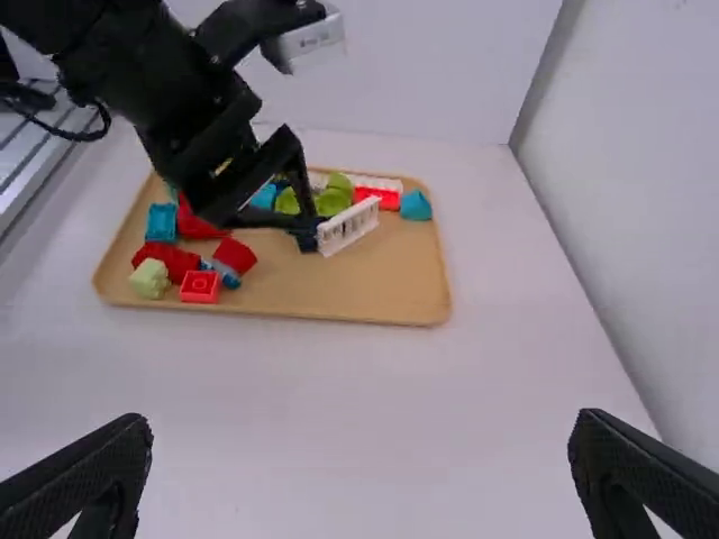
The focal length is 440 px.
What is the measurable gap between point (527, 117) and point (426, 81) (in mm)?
205

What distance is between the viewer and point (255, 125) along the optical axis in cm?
71.6

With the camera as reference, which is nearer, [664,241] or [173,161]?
[173,161]

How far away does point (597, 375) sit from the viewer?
46.0 cm

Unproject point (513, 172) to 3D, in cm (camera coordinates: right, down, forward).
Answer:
(25.2, -16.9, 72.3)

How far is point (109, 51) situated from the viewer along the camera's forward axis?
0.652ft

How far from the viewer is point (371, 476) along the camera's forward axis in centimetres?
36.0

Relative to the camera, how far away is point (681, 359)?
43.0 cm

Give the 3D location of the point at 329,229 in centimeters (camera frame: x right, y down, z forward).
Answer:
(-3.5, -5.1, 50.4)

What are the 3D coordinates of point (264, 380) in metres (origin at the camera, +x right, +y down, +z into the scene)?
(-0.089, 0.097, 0.406)

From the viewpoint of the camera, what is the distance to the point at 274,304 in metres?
0.465

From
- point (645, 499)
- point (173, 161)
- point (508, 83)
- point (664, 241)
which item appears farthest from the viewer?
point (508, 83)

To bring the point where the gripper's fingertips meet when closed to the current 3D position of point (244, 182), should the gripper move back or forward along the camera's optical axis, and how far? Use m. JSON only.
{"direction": "forward", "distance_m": 0.140}

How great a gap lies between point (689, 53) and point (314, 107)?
48.7 cm

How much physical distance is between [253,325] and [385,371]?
0.463ft

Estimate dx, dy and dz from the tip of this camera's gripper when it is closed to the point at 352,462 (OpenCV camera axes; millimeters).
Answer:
(-8, 121, 271)

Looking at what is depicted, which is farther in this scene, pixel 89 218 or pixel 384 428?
pixel 89 218

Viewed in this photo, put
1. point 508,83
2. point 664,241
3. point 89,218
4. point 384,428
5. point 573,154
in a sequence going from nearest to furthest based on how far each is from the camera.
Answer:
point 384,428 < point 664,241 < point 89,218 < point 573,154 < point 508,83

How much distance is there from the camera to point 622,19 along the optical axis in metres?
0.536

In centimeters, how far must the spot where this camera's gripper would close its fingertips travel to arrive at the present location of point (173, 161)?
19.2

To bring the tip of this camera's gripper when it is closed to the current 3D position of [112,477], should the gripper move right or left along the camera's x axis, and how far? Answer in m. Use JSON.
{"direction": "left", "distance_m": 0.047}

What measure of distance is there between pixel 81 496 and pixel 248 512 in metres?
0.296

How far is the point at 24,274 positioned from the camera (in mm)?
454

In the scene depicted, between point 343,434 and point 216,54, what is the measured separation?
11.89 inches

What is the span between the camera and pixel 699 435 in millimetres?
408

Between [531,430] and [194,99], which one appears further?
[531,430]

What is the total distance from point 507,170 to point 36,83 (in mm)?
742
